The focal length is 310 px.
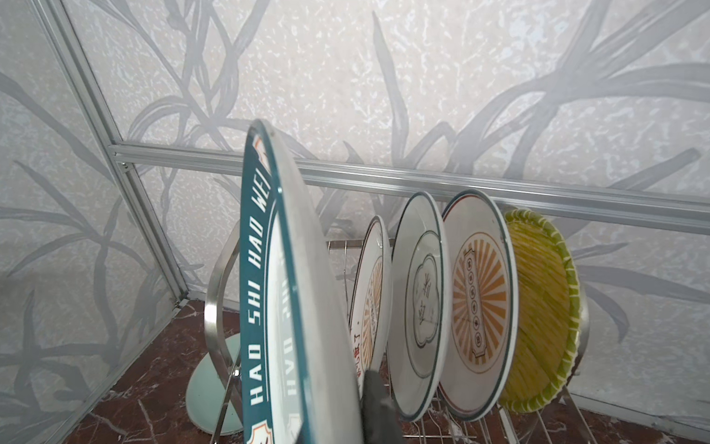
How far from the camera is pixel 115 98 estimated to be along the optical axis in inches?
23.29

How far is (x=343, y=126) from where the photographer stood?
18.93 inches

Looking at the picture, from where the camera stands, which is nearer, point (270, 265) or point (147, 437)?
point (270, 265)

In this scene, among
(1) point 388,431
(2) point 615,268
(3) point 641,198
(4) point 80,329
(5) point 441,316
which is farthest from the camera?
(4) point 80,329

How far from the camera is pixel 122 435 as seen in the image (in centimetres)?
58.2

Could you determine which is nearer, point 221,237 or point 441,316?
point 441,316

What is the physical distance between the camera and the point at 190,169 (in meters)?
0.631

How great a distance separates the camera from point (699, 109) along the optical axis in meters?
0.344

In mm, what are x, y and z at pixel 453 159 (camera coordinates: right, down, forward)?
(142, -86, 457)

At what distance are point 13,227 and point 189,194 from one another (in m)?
0.280

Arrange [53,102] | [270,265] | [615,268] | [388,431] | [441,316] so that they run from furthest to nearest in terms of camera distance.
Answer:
[53,102]
[615,268]
[441,316]
[270,265]
[388,431]

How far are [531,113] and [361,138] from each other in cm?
23.0

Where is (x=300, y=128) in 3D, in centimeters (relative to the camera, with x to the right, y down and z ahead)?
(-9.1, -14.4, 50.6)

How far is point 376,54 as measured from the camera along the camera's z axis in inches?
16.18

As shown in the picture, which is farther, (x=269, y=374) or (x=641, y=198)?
(x=641, y=198)

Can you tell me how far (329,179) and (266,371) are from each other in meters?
0.354

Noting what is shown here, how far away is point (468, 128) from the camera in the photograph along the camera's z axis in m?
0.427

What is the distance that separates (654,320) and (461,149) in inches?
15.18

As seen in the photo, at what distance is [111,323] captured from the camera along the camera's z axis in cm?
71.6

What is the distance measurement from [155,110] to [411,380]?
0.611 meters

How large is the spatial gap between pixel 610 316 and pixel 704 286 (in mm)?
115

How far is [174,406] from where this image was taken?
24.39 inches

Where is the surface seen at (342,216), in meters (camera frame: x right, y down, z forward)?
(-0.024, -0.009, 0.578)
